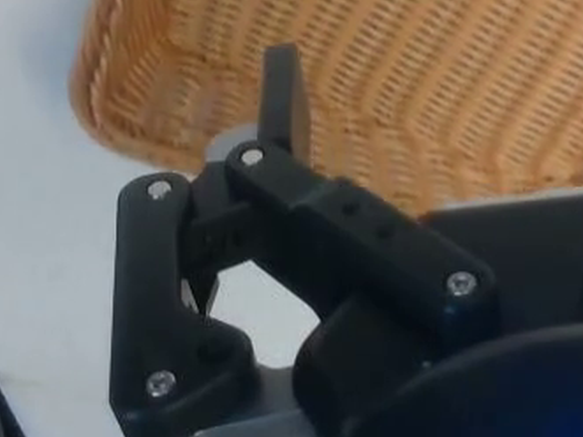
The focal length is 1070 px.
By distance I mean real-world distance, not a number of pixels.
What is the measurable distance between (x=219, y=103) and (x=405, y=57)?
95 millimetres

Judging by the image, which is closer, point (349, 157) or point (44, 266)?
point (349, 157)

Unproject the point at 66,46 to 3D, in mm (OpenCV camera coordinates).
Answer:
(-113, -86, 545)

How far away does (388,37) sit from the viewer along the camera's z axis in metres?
0.520

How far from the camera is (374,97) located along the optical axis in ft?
1.783

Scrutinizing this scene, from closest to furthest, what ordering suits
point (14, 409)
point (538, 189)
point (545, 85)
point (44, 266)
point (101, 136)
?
point (101, 136), point (545, 85), point (538, 189), point (44, 266), point (14, 409)

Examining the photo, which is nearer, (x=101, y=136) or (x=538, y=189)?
(x=101, y=136)

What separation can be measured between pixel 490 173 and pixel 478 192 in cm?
1.5

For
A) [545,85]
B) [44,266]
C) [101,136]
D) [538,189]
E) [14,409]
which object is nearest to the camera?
[101,136]

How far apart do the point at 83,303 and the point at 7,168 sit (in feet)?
0.368

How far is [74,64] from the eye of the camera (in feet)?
1.542

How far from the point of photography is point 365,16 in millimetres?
512

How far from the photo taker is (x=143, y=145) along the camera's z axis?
19.62 inches

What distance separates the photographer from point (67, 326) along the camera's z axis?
0.691 m

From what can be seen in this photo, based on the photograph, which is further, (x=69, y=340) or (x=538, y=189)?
(x=69, y=340)

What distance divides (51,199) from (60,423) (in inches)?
8.34

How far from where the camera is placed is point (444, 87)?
538mm

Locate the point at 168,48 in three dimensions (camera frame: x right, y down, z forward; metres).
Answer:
(-0.059, -0.082, 0.521)

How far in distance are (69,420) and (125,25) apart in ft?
1.226

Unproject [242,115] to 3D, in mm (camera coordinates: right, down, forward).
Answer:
(-24, -50, 525)

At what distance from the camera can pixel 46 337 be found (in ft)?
2.290

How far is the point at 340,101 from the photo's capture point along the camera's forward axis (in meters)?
0.545

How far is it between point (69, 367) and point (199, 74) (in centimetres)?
27.4
